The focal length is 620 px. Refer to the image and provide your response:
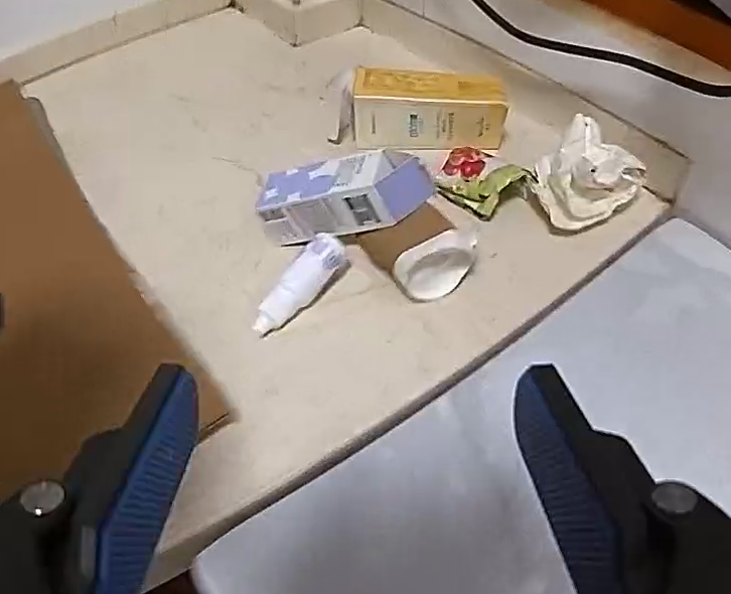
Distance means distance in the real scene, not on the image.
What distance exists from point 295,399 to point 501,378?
11.4 cm

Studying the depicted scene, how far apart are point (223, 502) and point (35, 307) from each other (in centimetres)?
18.8

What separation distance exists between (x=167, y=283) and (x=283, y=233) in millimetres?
83

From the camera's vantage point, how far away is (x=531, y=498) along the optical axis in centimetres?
29.1

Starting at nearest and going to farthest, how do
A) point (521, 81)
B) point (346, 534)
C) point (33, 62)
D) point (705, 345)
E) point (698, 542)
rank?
point (698, 542), point (346, 534), point (705, 345), point (521, 81), point (33, 62)

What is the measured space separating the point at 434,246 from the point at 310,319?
8.6cm

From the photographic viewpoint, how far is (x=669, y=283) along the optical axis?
0.378 m

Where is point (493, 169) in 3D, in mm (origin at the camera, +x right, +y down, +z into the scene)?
(88, -86, 408)

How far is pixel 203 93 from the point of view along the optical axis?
1.797 ft

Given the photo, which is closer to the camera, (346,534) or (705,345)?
(346,534)

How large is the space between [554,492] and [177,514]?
236mm

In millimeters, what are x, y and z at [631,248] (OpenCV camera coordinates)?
(188, -30, 406)

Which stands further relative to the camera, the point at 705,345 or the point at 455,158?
the point at 455,158

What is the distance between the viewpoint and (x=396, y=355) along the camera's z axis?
13.75 inches

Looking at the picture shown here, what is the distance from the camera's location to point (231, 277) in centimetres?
39.1

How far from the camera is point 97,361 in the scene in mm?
336

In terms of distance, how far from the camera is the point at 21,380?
0.328 m

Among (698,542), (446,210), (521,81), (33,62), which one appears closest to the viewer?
(698,542)

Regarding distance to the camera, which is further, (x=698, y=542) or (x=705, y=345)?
(x=705, y=345)

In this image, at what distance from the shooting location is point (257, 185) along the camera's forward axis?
0.453 m

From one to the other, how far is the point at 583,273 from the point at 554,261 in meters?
0.021

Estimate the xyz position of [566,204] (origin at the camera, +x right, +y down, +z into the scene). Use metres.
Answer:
(0.134, -0.059, 0.393)

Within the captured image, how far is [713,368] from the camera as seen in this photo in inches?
13.03
